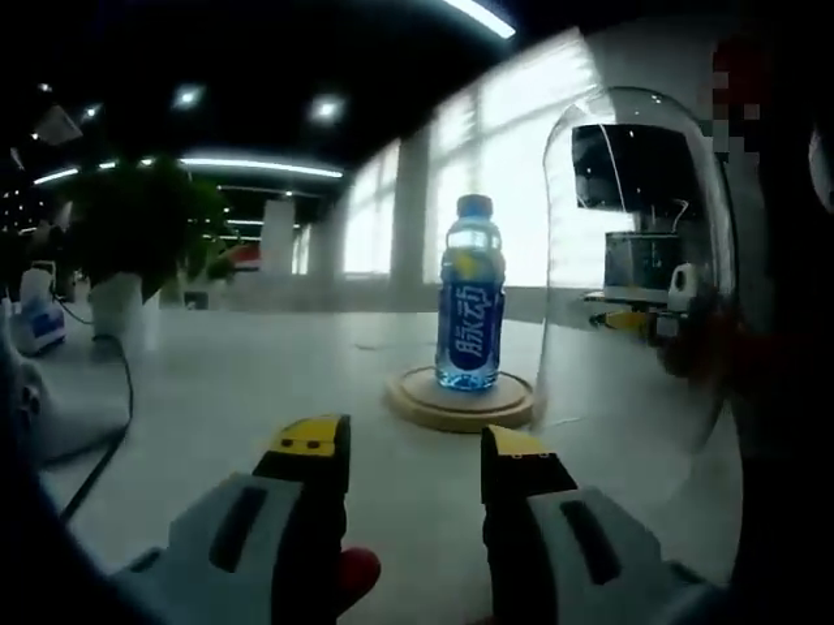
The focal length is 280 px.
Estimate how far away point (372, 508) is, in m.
0.12
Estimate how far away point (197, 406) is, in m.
0.19
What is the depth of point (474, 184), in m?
2.08
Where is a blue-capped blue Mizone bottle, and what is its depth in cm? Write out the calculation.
Location: (471, 297)
Opposite edges: (439, 291), (503, 295)
Apparent span = sqrt((503 - 439)**2 + (295 - 291)**2) = 64 px
True span ~ 6.6 cm
Distance from the camera = focal length * true span / apparent span = 280 * 6.6 / 64 = 28.9 cm
